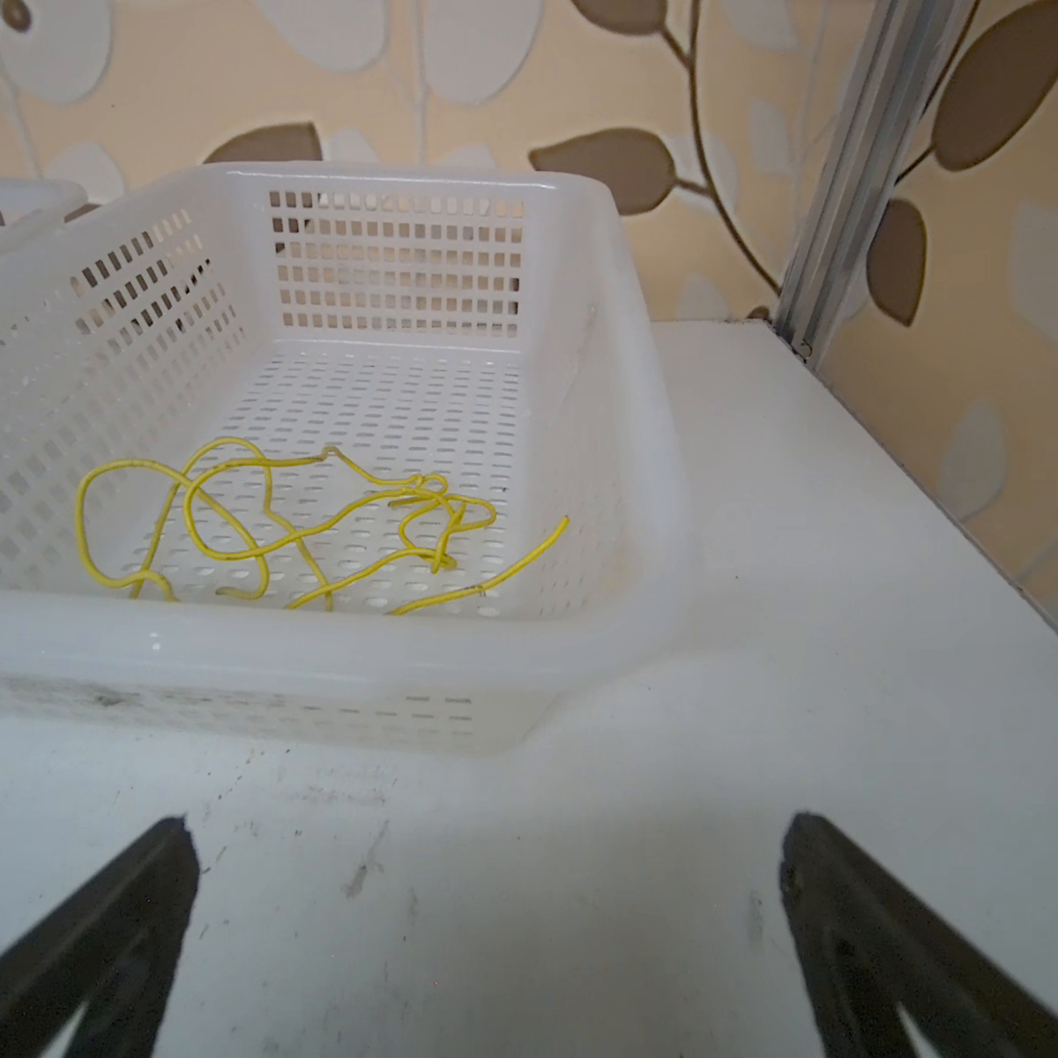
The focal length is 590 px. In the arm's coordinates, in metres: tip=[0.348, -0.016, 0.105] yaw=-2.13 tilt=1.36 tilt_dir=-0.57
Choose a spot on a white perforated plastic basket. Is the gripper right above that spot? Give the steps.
White perforated plastic basket: at (412, 317)
Where the gripper would land: (472, 1026)
Gap right in the image ≈ -0.044 m
Gap up in the image ≈ 0.351 m
Image right, in the arm's axes = (cos(yaw), sin(yaw)) = (cos(-2.13), sin(-2.13)) = (-0.531, -0.848)
Image up, in the arm's axes = (-sin(yaw), cos(yaw)) = (0.848, -0.531)
Move = gap right × image right + gap up × image up = -0.044 × (-0.531, -0.848) + 0.351 × (0.848, -0.531) = (0.321, -0.149) m
Target = tip + move = (0.348, -0.016) + (0.321, -0.149) = (0.669, -0.165) m
Distance to move = √(0.321² + (-0.149)²) = 0.354 m
Lined up (within 0.02 m)? 0.354 ≥ 0.02, so no
